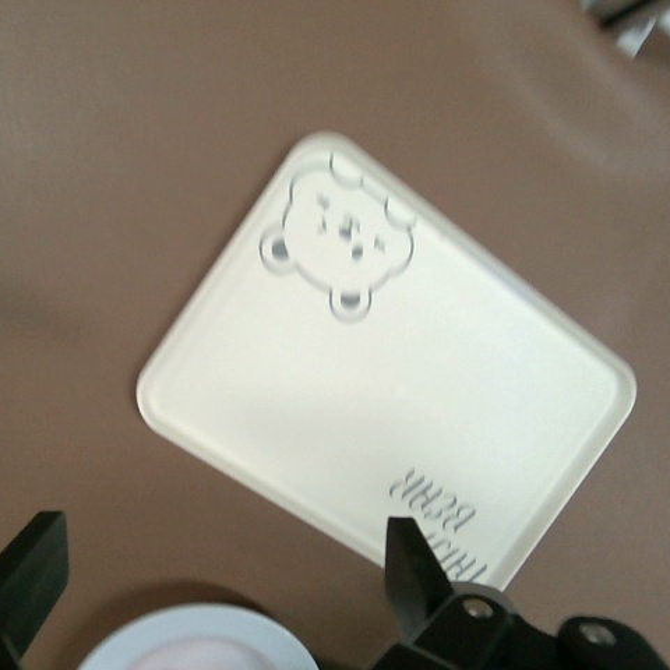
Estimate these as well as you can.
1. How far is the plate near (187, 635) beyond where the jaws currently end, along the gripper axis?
25.9 cm from the fingertips.
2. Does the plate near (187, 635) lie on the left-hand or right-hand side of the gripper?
Left for the plate near (187, 635).
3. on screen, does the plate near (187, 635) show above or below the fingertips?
The plate near (187, 635) appears below the fingertips in the photo.
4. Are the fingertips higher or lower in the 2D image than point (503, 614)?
The fingertips are higher in the 2D image.
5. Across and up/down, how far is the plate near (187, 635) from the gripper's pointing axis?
Go 5.0 cm left and 20.3 cm down.
